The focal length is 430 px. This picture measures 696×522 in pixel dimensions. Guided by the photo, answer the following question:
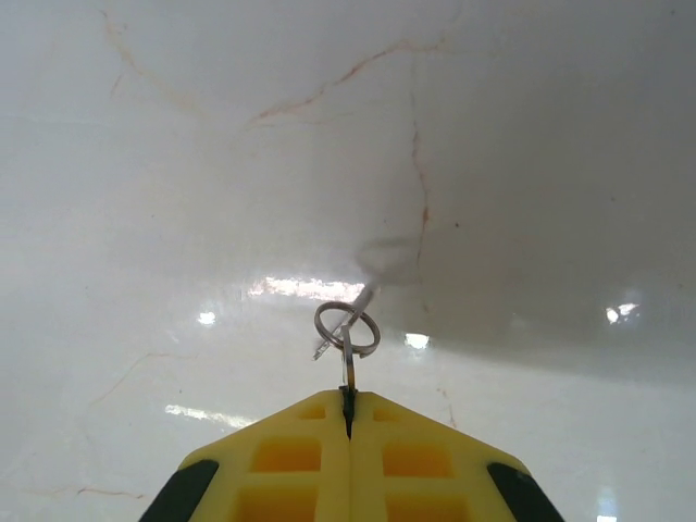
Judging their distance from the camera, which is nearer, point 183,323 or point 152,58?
point 152,58

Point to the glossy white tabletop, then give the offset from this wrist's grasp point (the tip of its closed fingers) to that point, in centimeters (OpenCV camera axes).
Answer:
[163,163], offset (-4.9, -5.9, 1.7)

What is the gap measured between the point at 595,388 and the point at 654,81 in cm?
6.7

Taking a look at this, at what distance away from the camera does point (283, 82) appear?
94 millimetres

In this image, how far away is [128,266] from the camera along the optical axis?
0.128 meters

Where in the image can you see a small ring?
(331,315)

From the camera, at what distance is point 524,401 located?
0.106m

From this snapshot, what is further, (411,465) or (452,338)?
(452,338)

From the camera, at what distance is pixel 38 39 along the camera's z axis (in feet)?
0.354

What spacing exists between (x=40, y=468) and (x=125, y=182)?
15.7 cm

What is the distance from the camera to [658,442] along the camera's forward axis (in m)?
0.100

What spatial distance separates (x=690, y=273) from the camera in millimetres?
84

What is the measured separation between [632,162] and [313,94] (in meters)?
0.065

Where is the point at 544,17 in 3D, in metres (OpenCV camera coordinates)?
(0.036, -0.044, 0.076)

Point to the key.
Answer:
[348,371]

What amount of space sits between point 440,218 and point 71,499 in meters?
0.213

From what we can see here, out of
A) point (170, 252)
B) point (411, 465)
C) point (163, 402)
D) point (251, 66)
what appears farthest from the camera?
point (163, 402)

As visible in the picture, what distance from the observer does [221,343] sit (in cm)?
12.9

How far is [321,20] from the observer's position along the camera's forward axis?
87 mm

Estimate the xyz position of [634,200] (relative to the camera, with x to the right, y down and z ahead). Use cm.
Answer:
(5.6, -1.2, 8.2)
